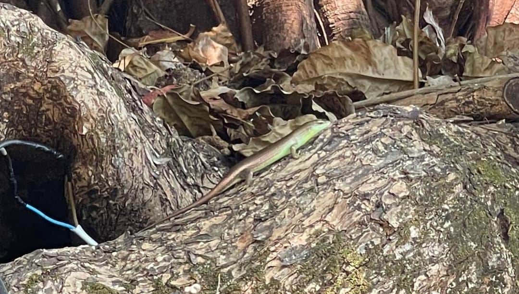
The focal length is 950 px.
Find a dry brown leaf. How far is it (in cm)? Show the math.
Location: (356, 68)
Endpoints: (298, 67), (412, 69)
Span in the image = sqrt((412 - 298)**2 + (69 - 67)**2) = 114 px
True span ~ 13.5 cm
Depth = focal length * true span / span in the image = 950 * 13.5 / 114 = 112.5 cm
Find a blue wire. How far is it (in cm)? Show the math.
Location: (49, 219)
Endpoints: (25, 206), (73, 229)
Span in the image = sqrt((73 - 25)**2 + (229 - 206)**2) = 53 px
True span ~ 4.9 cm
Depth = focal length * true span / span in the image = 950 * 4.9 / 53 = 87.8 cm
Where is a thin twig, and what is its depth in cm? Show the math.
Location: (71, 199)
Endpoints: (65, 175), (77, 226)
Span in the image = sqrt((77 - 65)**2 + (226 - 175)**2) = 52 px
True span ~ 5.0 cm
Depth = focal length * true span / span in the image = 950 * 5.0 / 52 = 91.3 cm
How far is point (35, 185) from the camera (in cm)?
97.7
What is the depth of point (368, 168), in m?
0.91
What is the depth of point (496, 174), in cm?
95.4
